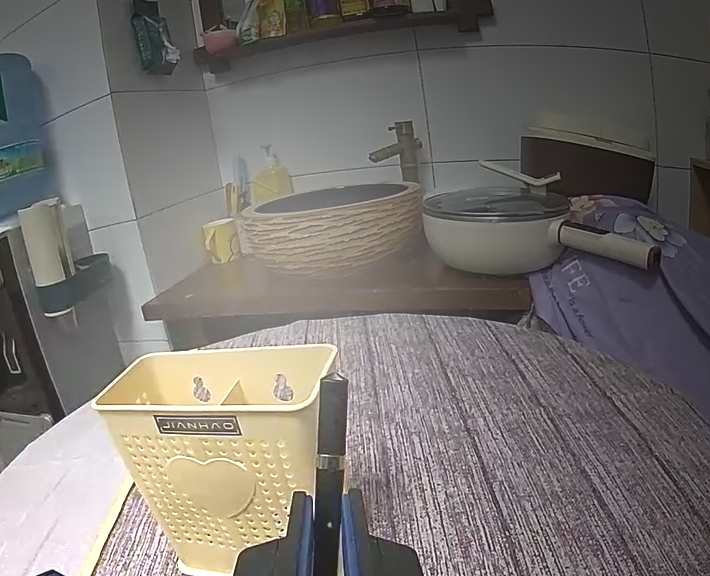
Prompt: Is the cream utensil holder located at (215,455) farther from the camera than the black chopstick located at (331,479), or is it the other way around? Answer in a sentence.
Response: It's the cream utensil holder.

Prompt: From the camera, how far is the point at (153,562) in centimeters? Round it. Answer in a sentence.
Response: I'd say 32 cm.

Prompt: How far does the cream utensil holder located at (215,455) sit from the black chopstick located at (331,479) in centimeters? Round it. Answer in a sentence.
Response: I'd say 16 cm.

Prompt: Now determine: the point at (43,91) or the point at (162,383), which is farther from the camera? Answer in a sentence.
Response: The point at (43,91) is further.

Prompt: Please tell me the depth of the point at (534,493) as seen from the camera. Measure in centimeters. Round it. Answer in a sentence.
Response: The depth is 34 cm.

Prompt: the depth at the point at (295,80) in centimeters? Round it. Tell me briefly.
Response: About 122 cm.

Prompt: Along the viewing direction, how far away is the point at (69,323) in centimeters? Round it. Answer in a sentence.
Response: It's about 91 cm away.

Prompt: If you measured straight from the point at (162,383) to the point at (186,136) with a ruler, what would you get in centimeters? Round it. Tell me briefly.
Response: Approximately 104 cm.

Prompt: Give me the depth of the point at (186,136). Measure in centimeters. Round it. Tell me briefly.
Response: 119 cm from the camera.

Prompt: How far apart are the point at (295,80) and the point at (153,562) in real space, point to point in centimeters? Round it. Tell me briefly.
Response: Looks like 119 cm.

